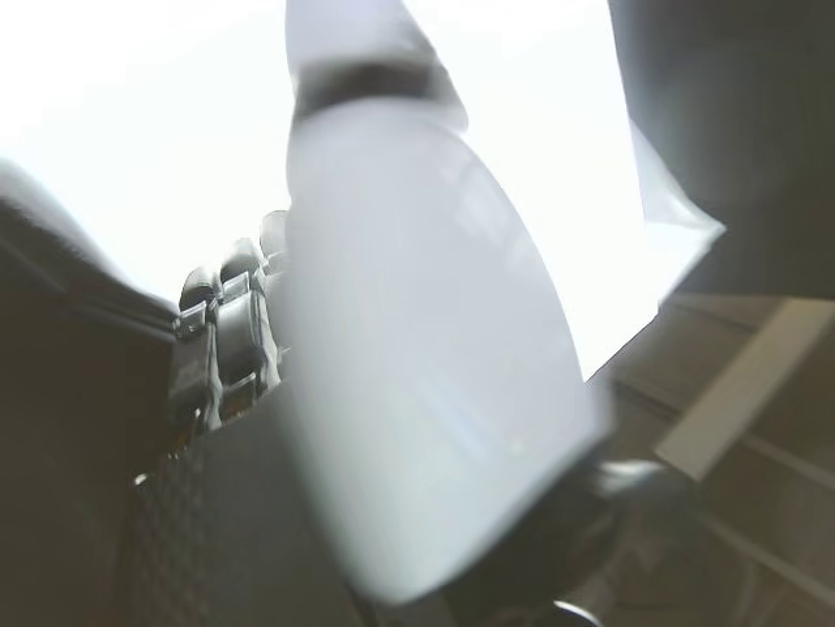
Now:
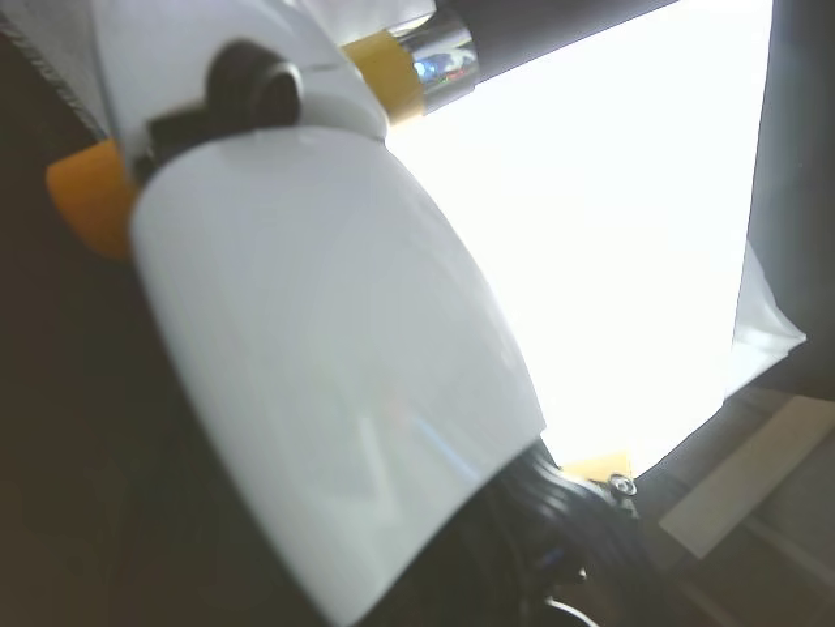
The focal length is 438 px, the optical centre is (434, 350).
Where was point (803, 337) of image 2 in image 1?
[722, 228]
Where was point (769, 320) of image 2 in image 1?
[680, 214]
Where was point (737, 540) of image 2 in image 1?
[735, 459]
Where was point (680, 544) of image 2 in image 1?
[678, 470]
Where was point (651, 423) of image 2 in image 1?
[575, 338]
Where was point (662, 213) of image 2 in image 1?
[517, 110]
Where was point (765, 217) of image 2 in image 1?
[648, 103]
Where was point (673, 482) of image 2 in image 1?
[666, 412]
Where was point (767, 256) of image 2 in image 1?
[664, 146]
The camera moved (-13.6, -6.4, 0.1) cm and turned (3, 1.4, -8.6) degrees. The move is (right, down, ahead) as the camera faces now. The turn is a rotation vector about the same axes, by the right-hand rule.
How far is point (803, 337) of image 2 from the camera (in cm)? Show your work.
In image 1: (722, 228)
Lens distortion: too large to triangulate
Depth: about 64.1 cm
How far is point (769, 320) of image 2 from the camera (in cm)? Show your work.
In image 1: (680, 214)
Lens distortion: too large to triangulate
Depth: about 62.2 cm
